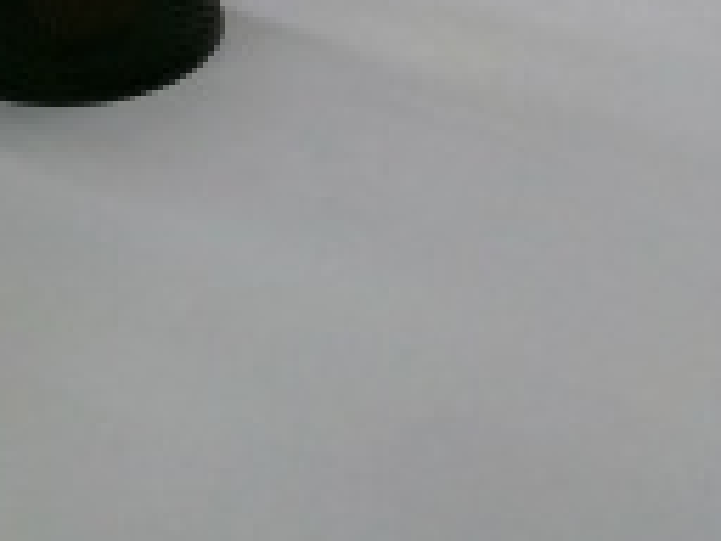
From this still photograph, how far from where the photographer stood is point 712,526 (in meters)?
0.222

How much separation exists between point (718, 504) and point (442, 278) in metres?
0.072

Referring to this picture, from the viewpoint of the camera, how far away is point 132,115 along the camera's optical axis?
0.311m

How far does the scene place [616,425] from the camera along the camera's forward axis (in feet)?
0.782

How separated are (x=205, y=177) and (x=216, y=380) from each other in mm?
68

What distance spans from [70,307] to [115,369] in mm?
22

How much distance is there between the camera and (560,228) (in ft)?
0.929

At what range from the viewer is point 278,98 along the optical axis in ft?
1.051

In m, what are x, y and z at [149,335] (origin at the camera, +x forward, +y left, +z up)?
(0.250, 0.043, -0.013)

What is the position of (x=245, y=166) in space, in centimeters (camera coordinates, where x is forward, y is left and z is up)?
(29.6, 2.8, 2.6)

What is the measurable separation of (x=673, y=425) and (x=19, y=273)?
0.135m

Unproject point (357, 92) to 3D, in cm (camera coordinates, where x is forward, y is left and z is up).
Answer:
(32.3, 0.1, 4.7)

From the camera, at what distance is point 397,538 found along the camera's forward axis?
0.215 m

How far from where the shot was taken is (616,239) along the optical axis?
0.280 m

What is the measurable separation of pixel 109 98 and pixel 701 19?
0.174 m

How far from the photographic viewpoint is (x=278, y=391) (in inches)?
9.45

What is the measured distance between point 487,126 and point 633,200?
0.043 metres

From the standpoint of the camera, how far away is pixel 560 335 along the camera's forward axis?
0.840 feet
